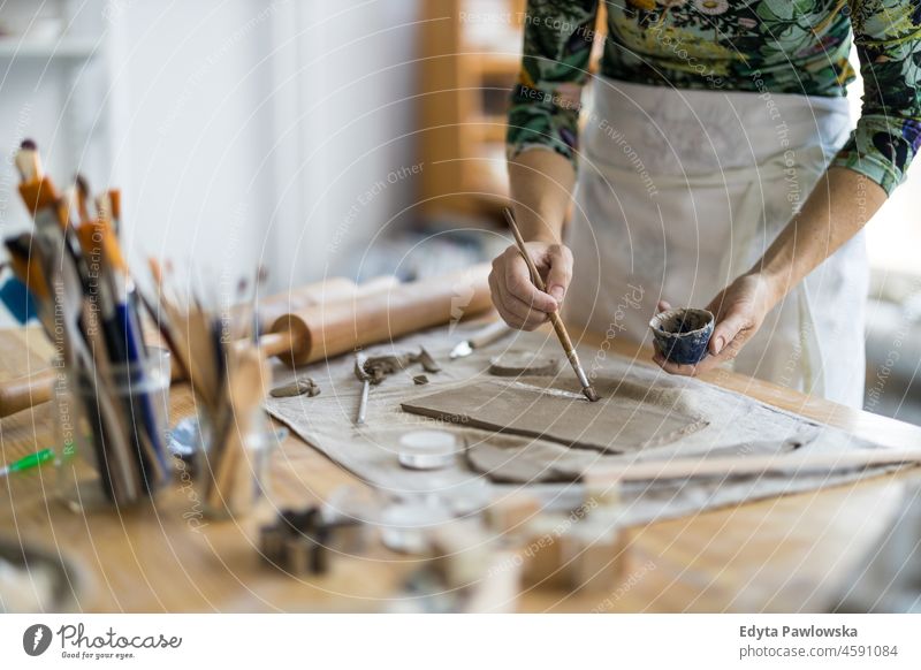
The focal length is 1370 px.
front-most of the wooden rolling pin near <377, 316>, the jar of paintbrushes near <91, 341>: The jar of paintbrushes
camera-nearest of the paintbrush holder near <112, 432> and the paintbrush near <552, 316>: The paintbrush holder
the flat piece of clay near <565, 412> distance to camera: 1188 millimeters
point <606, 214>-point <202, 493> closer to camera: Point <202, 493>
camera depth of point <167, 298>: 1043 millimeters
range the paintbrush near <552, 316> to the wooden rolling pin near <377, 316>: 193 millimeters
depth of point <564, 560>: 1049 millimeters
